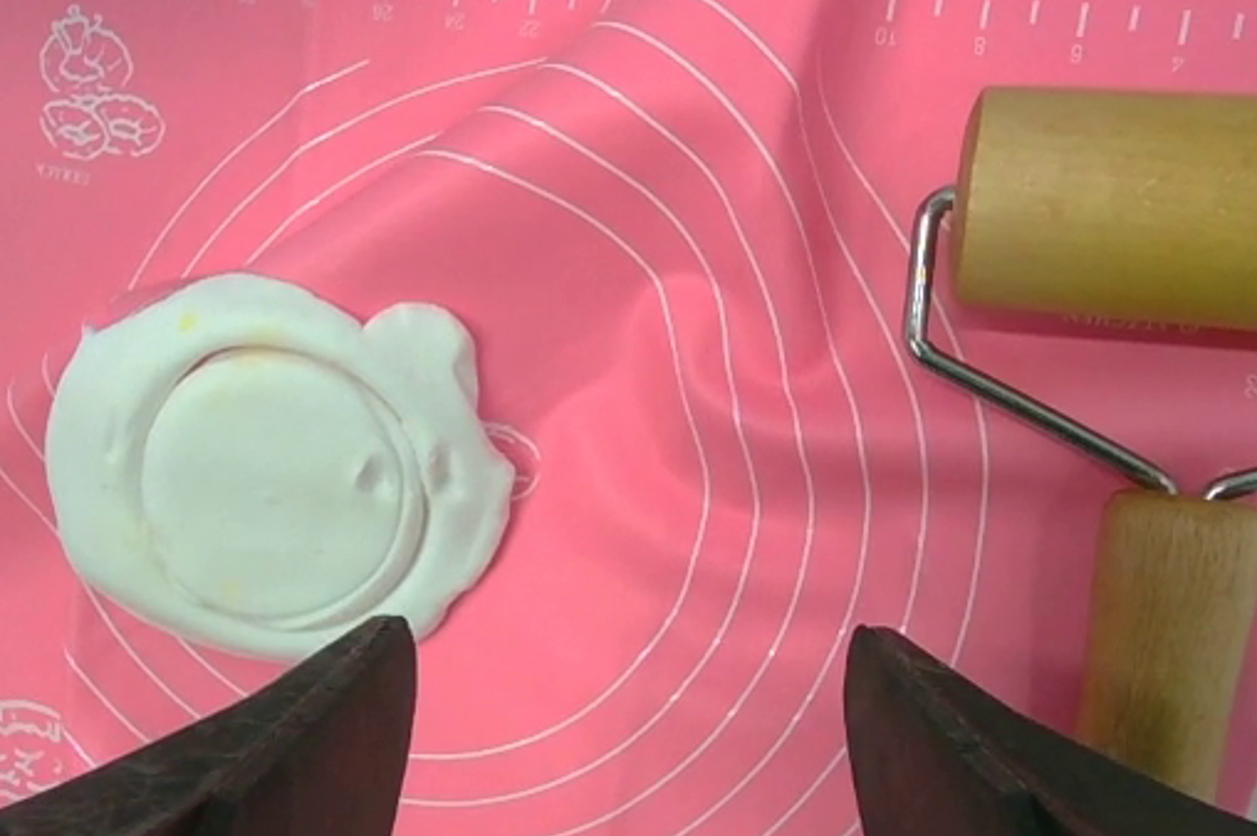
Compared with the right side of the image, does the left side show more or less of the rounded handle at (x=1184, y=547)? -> less
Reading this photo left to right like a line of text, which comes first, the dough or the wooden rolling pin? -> the dough
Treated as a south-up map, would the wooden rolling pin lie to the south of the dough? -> yes
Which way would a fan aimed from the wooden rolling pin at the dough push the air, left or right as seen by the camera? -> left
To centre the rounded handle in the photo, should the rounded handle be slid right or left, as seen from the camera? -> left
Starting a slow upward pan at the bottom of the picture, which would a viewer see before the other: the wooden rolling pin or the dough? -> the dough
